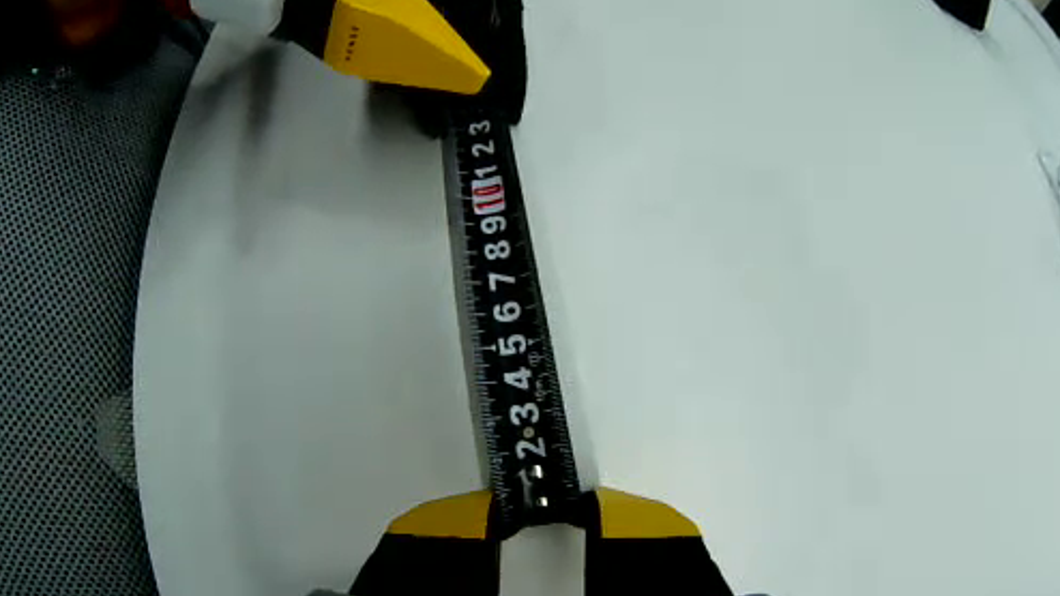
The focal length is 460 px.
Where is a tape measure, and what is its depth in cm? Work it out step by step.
Location: (507, 350)
Opposite edges: (463, 327), (543, 311)
Apparent size = √((543 − 463)² + (327 − 311)²) = 82 px
Actual size ≈ 2.2 cm
Depth = focal length × actual size / apparent size = 460 × 2.2 / 82 = 12.3 cm
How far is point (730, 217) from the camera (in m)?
0.16
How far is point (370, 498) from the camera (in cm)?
12.5
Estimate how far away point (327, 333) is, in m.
0.14
